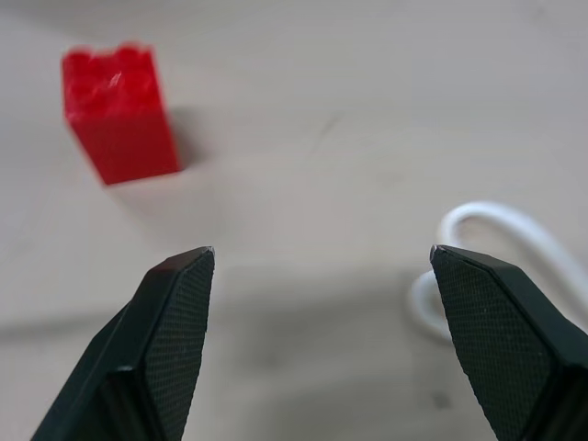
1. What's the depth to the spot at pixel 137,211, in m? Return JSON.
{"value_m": 0.143}
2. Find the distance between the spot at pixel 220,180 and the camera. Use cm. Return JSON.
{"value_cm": 15.3}
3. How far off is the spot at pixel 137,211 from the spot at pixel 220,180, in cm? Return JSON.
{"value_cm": 3.5}
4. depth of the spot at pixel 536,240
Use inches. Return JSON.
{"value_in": 5.6}
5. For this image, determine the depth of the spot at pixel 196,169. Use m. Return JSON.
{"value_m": 0.155}
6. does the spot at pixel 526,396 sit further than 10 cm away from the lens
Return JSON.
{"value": false}
